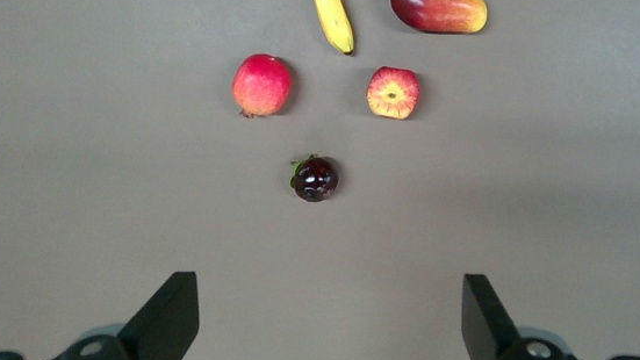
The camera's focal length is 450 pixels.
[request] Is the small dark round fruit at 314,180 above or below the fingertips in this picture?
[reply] Above
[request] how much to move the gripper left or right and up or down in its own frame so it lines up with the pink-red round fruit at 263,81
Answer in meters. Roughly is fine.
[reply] Left 0.11 m, up 0.08 m
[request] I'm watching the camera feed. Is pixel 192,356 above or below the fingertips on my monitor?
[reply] Below
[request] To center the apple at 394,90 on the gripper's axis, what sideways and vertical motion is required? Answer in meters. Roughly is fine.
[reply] Right 0.05 m, up 0.07 m
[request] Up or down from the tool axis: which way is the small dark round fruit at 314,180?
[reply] Down
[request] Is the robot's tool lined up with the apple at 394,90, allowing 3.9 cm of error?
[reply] No
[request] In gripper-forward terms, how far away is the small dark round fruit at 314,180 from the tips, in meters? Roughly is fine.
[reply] About 0.43 m
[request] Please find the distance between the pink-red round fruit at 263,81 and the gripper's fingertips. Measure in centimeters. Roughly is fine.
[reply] About 43 cm
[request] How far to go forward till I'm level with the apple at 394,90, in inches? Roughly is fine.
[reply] About 16 in
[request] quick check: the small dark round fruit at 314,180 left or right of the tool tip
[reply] Left
